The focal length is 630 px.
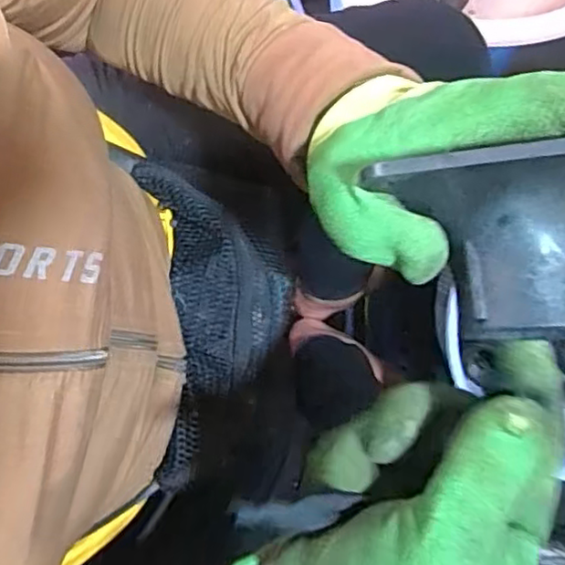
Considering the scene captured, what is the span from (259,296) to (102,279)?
0.448 feet

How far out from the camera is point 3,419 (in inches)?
8.20

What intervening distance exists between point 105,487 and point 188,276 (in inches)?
4.59

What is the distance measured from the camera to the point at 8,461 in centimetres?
21.3

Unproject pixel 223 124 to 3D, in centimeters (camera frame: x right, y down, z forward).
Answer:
(-4.2, -11.1, 42.6)

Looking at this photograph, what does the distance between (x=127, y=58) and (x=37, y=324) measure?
187 millimetres

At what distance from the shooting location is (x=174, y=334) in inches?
14.05

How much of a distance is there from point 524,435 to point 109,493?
7.46 inches

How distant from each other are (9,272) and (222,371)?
178 mm

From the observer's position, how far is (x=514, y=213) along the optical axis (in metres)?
0.203

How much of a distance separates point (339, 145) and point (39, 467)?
6.08 inches

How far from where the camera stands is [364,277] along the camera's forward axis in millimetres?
787

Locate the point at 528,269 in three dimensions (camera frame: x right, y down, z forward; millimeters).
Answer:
(74, -6, 205)

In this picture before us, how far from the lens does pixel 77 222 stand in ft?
0.755

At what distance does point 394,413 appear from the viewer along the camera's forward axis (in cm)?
24.7

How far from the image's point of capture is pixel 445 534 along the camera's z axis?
21.4 centimetres

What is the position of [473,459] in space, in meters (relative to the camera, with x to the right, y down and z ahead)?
(0.058, 0.052, 0.221)

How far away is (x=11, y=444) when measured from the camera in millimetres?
213
